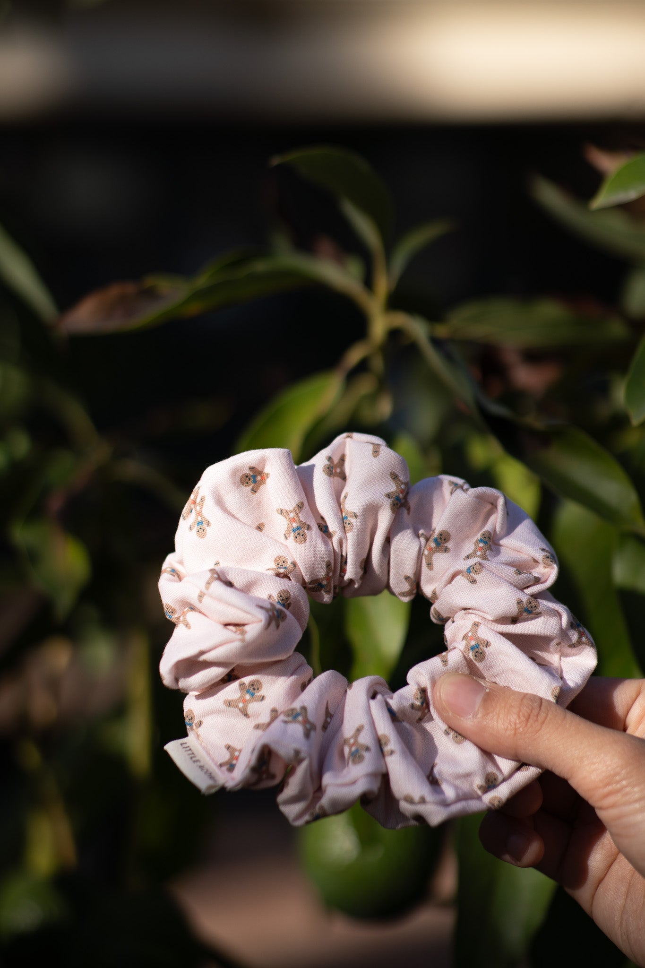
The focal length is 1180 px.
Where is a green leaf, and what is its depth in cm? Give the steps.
Pixel: (207, 293)
Opposite edges: (62, 316), (349, 273)
Size in pixels = sqrt((349 - 62)**2 + (316 - 273)**2) = 290 px
Actual size ~ 10.1 cm
Distance from the camera = focal length * actual size / size in pixels = 1180 * 10.1 / 290 = 41.1 cm
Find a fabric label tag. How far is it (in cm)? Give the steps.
Pixel: (193, 764)
Opposite edges: (173, 739), (215, 790)
Size in pixels = sqrt((215 - 173)**2 + (790 - 739)**2) = 66 px
Actual size ~ 1.7 cm
Distance from the camera = focal length * actual size / size in pixels = 1180 * 1.7 / 66 = 30.4 cm
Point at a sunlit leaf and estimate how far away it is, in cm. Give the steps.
Pixel: (530, 324)
Opposite edges: (437, 328), (627, 328)
Size in pixels = 627 - 437 = 190 px
Actual size ~ 7.2 cm
Distance from the camera = focal length * actual size / size in pixels = 1180 * 7.2 / 190 = 44.7 cm
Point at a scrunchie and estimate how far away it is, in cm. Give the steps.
Pixel: (353, 554)
Opposite edges: (163, 596), (589, 670)
Size in pixels = sqrt((589 - 163)**2 + (670 - 596)**2) = 432 px
Actual size ~ 11.9 cm
Distance from the camera = focal length * actual size / size in pixels = 1180 * 11.9 / 432 = 32.5 cm
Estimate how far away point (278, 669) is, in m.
0.326
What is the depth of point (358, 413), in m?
0.437
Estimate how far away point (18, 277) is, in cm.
46.9
